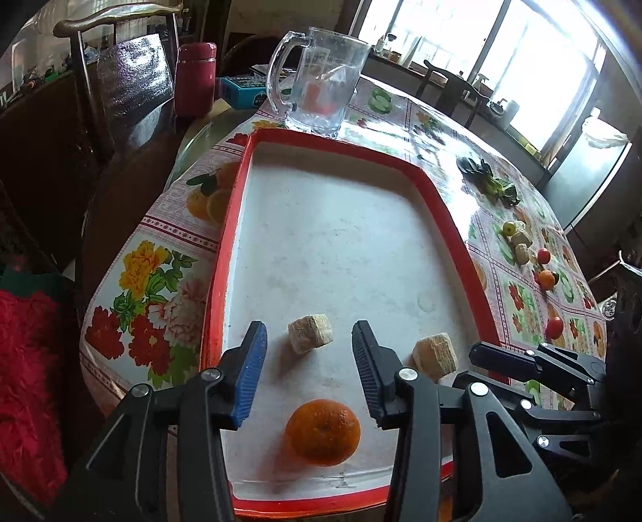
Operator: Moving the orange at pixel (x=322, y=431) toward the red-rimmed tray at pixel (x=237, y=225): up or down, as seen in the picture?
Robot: Up
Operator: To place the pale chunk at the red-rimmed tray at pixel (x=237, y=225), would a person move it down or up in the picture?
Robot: Up
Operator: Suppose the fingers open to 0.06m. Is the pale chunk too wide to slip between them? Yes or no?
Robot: No
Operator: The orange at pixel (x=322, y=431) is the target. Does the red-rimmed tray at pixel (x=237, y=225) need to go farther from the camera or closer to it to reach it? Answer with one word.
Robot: Closer
